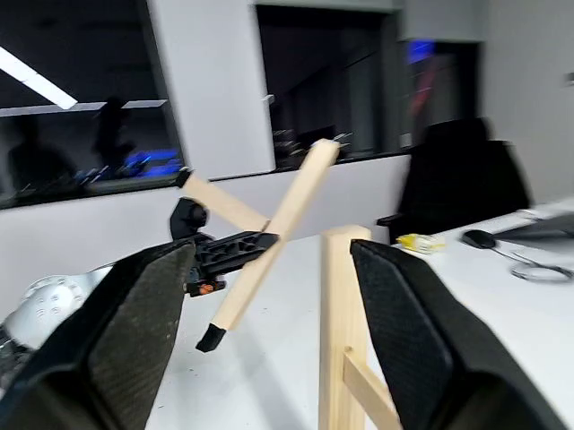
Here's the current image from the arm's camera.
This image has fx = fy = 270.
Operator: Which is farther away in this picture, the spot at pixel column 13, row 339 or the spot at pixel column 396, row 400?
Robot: the spot at pixel column 13, row 339
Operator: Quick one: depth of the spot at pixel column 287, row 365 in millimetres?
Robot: about 404 mm
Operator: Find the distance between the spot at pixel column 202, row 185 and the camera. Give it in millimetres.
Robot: about 269 mm
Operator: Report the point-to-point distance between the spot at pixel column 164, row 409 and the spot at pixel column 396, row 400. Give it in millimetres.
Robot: about 384 mm
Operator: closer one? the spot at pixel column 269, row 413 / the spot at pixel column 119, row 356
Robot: the spot at pixel column 119, row 356
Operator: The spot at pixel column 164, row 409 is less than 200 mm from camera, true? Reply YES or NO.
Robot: NO
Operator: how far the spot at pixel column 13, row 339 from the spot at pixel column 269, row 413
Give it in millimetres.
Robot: about 274 mm
